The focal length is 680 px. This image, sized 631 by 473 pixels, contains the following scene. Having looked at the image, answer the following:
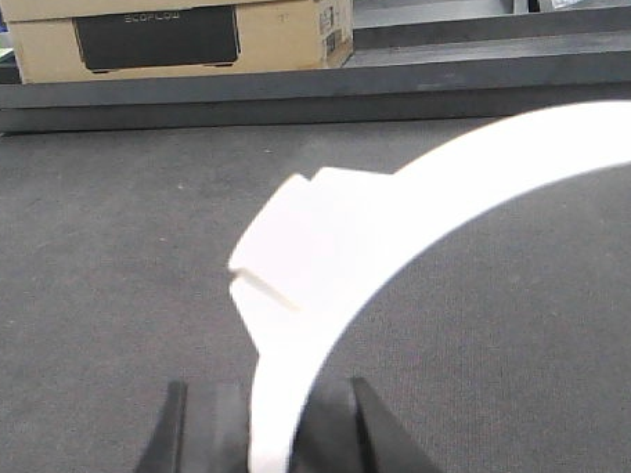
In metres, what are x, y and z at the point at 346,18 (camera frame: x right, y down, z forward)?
(0.046, -0.324, 1.029)

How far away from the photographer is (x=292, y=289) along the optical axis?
0.10m

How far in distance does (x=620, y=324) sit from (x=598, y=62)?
38.7 cm

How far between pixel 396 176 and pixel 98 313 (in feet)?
1.88

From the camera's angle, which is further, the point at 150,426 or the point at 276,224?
the point at 150,426

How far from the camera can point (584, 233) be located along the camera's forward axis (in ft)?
2.14

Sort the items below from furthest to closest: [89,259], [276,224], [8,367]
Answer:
[89,259] > [8,367] > [276,224]

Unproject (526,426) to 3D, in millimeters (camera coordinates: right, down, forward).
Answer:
(141, 128, 471)

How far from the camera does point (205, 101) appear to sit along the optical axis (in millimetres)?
938

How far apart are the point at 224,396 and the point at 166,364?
481 millimetres

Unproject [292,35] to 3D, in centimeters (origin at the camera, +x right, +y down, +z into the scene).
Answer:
(-3.0, -26.1, 89.2)

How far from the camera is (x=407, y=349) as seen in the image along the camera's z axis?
1.795 ft

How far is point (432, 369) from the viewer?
52.6 centimetres

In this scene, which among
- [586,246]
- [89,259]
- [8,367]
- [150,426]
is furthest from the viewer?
[89,259]

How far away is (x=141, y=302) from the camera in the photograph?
63.8 cm

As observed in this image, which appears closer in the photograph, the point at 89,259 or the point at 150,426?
the point at 150,426

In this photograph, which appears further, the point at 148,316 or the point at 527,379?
the point at 148,316

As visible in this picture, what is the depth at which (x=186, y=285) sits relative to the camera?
0.65 meters

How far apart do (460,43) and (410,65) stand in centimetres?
24.8

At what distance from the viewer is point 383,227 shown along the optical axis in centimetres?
10.0

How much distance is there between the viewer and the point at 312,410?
0.10 meters

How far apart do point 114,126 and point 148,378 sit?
1.792 feet

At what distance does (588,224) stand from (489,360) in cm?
21.0
